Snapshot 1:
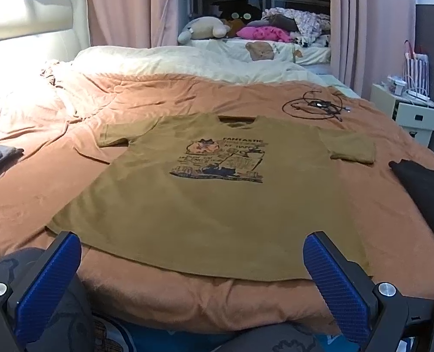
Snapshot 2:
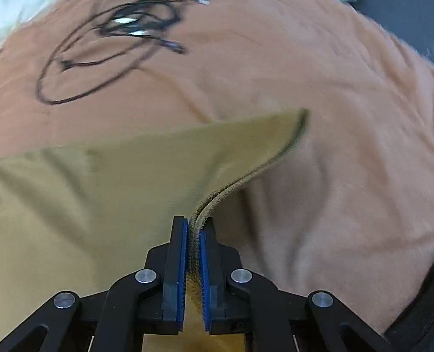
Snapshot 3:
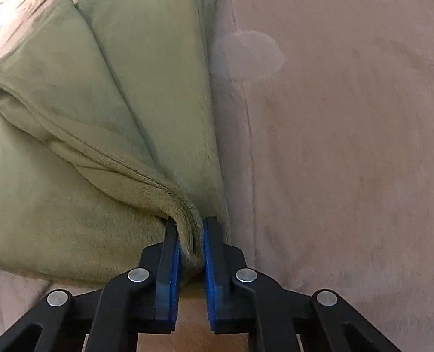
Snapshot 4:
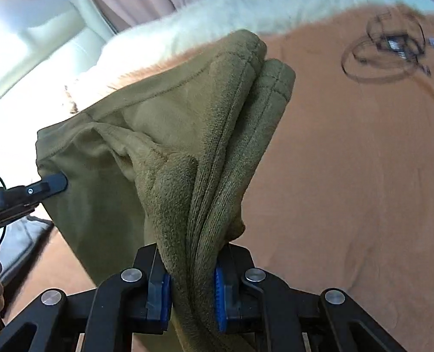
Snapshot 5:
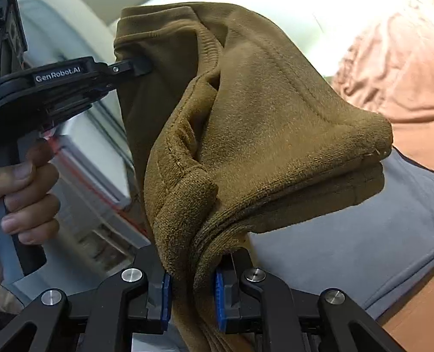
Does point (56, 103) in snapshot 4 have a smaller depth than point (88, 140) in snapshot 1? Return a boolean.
False
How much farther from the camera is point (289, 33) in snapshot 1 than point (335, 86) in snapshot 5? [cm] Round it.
126 cm
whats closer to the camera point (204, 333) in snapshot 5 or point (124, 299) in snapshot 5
Point (124, 299) in snapshot 5
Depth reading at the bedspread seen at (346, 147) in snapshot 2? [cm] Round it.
21 cm
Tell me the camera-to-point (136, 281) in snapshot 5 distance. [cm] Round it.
8 cm
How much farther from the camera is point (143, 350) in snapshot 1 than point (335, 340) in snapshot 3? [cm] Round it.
35 cm
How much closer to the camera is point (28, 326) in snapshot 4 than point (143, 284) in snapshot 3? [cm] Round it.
3 cm
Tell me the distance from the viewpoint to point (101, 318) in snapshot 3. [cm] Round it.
6 cm
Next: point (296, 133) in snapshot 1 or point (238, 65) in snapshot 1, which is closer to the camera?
Point (296, 133) in snapshot 1
